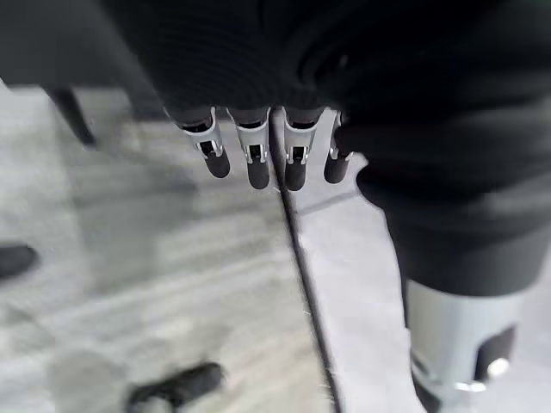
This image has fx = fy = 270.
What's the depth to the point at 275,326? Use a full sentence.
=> The point at 275,326 is at a depth of 693 mm.
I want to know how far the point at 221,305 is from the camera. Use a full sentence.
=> The range from the camera to the point at 221,305 is 624 mm.
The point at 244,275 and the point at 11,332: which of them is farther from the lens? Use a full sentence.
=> Measured from the camera, the farther of the point at 244,275 and the point at 11,332 is the point at 244,275.
